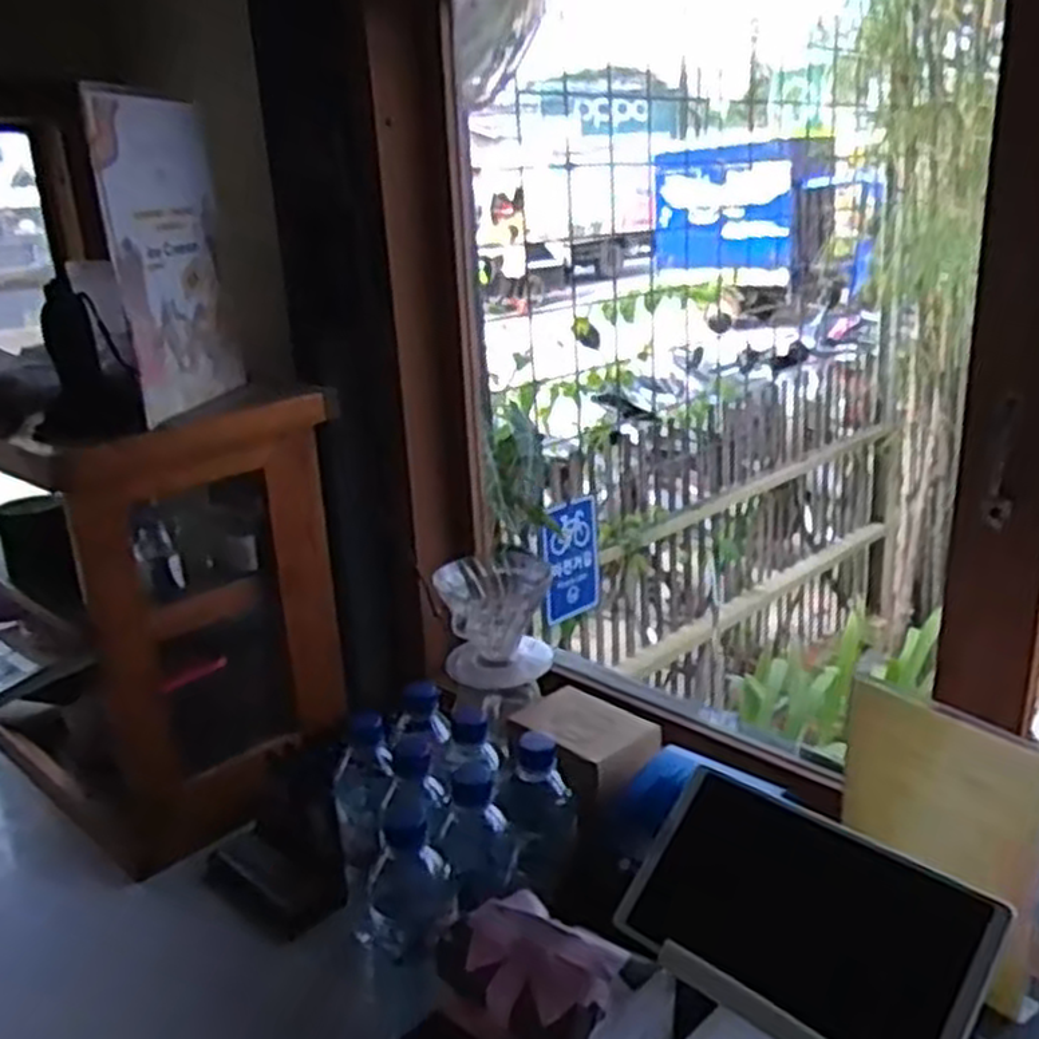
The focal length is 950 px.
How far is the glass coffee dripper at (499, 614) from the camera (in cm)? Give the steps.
Edge pixels: (499, 554), (499, 691)
Real size ~ 13.4 cm
Size in the image = 691 - 554 = 137 px
Distance from the camera = focal length * real size / size in the image = 950 * 13.4 / 137 = 92.9 cm
